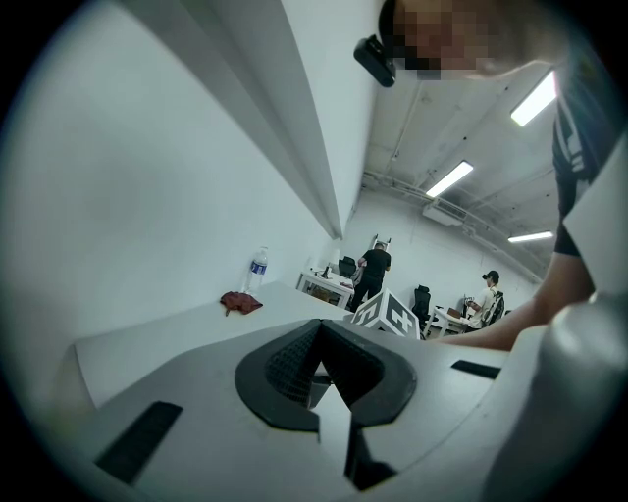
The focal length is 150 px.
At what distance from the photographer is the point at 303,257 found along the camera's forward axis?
1413mm

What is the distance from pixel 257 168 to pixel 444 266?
15.060 feet

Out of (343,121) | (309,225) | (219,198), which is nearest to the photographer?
(219,198)

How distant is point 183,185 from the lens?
24.7cm

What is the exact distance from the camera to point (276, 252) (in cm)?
83.3

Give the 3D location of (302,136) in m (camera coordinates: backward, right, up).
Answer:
(-0.474, -0.047, 0.419)

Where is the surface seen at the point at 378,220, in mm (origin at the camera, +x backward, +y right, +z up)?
(-3597, 1614, 745)

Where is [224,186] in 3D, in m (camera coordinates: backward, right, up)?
(-0.353, -0.250, 0.172)

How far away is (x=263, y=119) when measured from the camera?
347 mm

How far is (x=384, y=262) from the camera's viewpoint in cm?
236.2

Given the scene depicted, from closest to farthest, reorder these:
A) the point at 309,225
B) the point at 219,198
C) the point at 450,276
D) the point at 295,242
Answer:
the point at 219,198 → the point at 295,242 → the point at 309,225 → the point at 450,276

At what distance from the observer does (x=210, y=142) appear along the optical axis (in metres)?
0.253

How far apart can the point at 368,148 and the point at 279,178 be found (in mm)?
2595

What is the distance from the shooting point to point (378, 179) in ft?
10.306

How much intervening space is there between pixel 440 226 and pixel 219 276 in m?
4.671

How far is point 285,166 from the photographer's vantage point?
57.1 cm

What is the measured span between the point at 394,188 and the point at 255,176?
3553 millimetres

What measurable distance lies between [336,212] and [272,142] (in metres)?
1.032

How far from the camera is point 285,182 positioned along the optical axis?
635 mm

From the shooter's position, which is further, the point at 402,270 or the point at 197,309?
the point at 402,270

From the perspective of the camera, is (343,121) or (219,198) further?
(343,121)

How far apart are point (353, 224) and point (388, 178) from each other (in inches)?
53.66

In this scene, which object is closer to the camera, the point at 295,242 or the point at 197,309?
the point at 197,309
